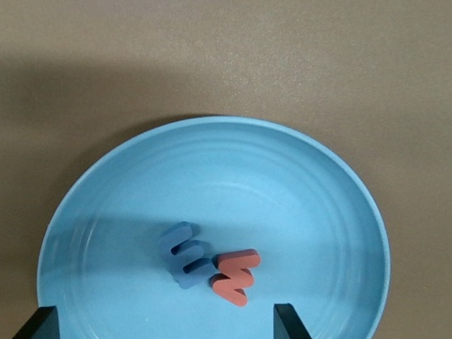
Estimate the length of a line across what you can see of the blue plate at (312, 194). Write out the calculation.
Actual size ≈ 19.0 cm
Edges: (39, 259), (390, 259)
Size in the image = 390 - 39 = 351 px
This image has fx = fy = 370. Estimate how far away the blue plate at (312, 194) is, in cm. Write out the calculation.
Depth = focal length * actual size / size in the image = 370 * 19.0 / 351 = 20.0 cm
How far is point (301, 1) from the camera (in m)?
0.19
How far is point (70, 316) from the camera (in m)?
0.21
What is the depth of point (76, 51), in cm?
18.9
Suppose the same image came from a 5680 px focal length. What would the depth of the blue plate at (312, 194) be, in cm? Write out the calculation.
Depth = focal length * actual size / size in the image = 5680 * 19.0 / 351 = 307.5 cm
